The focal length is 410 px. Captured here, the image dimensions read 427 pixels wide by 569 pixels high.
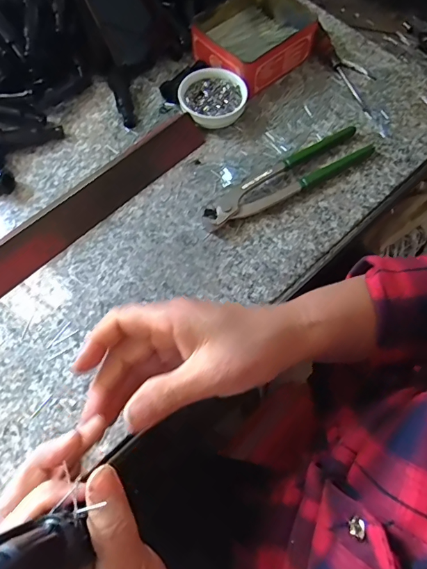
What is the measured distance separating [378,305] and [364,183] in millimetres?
181

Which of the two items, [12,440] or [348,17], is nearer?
[12,440]

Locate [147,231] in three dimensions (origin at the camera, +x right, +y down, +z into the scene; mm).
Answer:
(-63, -53, 398)

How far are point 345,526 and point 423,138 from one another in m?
0.391

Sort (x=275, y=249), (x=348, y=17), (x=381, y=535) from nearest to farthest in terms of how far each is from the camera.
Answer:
(x=381, y=535) → (x=275, y=249) → (x=348, y=17)

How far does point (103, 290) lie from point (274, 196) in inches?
7.27

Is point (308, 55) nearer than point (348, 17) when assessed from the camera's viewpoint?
Yes

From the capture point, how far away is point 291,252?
38.8 centimetres

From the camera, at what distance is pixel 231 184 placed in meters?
0.415

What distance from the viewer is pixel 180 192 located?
16.34 inches

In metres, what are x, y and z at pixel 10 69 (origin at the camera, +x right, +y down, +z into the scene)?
(-0.216, -0.229, 0.430)

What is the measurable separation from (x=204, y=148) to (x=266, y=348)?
270 millimetres

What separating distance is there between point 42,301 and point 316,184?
0.287 m

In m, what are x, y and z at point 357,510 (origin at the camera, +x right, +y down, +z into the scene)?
(0.084, 0.130, 0.246)

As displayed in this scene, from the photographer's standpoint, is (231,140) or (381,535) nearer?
(381,535)

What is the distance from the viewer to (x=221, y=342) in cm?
24.5

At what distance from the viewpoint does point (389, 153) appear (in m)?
0.432

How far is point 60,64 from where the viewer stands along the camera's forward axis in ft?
1.487

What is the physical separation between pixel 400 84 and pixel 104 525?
519 mm

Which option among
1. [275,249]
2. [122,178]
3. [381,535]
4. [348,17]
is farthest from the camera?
[348,17]

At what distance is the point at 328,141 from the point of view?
43.0 cm

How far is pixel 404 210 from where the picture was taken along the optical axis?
0.874m

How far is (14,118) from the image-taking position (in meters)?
0.446
